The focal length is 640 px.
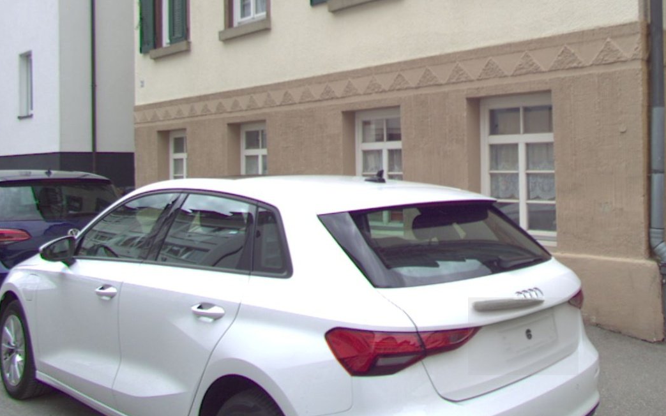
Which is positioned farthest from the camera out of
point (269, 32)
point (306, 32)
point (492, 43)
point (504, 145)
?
point (269, 32)

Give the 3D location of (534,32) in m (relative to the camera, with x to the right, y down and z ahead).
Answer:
(1.83, -1.54, 5.52)

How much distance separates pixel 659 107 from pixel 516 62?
4.51 feet

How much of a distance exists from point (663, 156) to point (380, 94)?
3.16m

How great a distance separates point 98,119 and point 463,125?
10.3 metres

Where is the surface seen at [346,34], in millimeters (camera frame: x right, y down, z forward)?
(158, -1992, 7405)

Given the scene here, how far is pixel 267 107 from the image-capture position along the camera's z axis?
8.59 m

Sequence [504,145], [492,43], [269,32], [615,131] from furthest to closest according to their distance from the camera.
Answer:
[269,32] > [504,145] > [492,43] > [615,131]

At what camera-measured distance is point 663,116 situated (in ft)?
15.7

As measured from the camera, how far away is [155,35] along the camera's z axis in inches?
430

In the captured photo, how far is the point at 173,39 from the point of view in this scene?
10.4 meters

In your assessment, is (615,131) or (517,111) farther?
(517,111)

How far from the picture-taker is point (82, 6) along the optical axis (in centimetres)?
1397

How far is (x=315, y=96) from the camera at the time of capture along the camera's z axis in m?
7.84

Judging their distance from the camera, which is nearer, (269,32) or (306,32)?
(306,32)

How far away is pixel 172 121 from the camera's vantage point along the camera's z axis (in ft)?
34.4

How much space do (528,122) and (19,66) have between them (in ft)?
44.2

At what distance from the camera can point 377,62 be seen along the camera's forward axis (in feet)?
23.2

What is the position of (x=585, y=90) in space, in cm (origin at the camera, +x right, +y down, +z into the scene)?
(215, -97, 518)

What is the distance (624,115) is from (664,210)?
32.2 inches

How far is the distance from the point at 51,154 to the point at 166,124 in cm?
477

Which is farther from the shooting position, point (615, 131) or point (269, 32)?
point (269, 32)

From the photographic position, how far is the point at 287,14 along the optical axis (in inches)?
324
